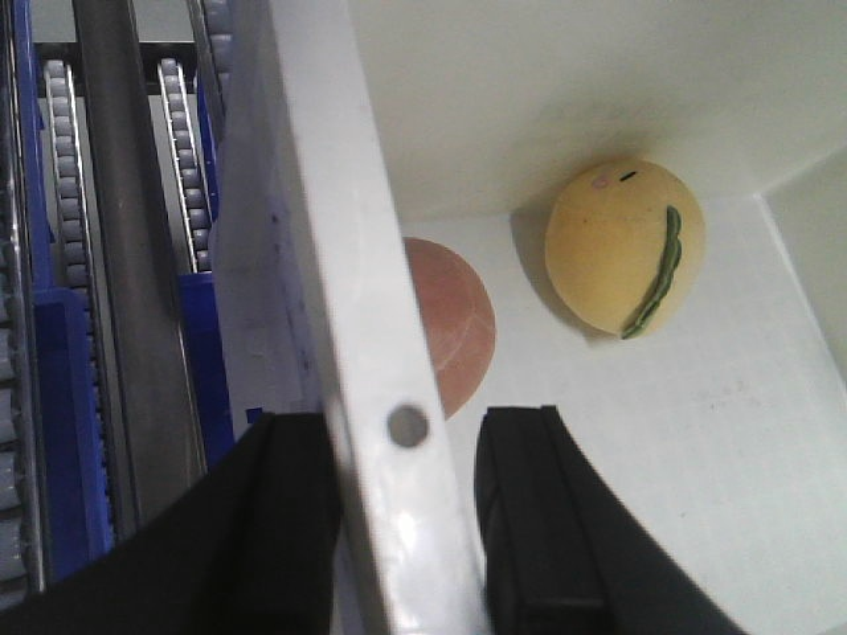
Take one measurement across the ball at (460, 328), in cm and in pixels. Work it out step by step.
Physical span ≈ 6.6 cm
Opposite edges: (441, 245), (474, 389)
Span in the image = sqrt((474 - 441)^2 + (389 - 245)^2) = 148 px
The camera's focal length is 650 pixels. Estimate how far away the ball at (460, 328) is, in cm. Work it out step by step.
Distance = focal length * physical span / span in the image = 650 * 6.6 / 148 = 29.0 cm
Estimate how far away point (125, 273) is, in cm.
34.7
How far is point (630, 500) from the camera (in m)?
0.32
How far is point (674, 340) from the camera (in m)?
0.37
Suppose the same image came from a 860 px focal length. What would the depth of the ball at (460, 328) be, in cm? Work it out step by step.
Distance = focal length * physical span / span in the image = 860 * 6.6 / 148 = 38.4 cm
